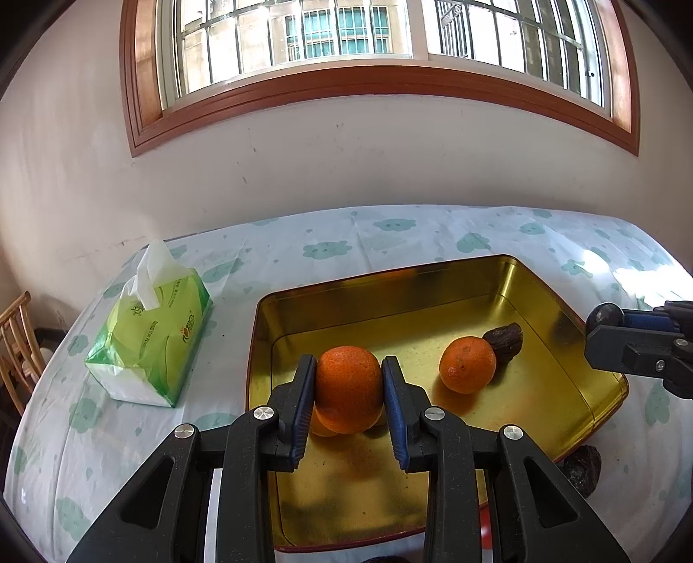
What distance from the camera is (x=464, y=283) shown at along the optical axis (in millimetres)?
234

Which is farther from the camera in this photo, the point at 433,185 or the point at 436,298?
the point at 433,185

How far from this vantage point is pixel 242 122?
46.5 centimetres

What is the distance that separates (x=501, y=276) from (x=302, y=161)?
472mm

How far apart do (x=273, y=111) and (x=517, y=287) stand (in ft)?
1.807

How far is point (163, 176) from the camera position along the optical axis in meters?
0.524

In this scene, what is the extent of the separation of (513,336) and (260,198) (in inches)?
22.96

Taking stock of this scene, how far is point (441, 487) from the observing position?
50 mm

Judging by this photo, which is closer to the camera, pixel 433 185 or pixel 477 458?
pixel 477 458

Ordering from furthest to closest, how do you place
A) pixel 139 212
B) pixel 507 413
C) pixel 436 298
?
pixel 139 212, pixel 436 298, pixel 507 413

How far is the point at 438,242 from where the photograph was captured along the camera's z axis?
348 mm

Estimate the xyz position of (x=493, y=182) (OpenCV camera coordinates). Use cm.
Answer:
(34.5, -26.3, 52.7)

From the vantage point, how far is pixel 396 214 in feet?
1.413

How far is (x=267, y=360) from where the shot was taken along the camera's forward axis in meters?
0.191

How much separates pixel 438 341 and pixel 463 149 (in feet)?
1.594

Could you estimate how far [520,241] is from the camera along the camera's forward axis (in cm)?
34.2

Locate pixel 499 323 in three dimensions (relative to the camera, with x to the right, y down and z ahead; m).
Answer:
(0.142, 0.028, 0.221)

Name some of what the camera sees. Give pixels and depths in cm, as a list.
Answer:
- shallow gold metal tin (542, 299): 18.7 cm
- green tissue pack (150, 342): 16.6 cm
- wrinkled dark fruit (505, 339): 17.0 cm
- cloud-print tablecloth (390, 236): 37.0 cm
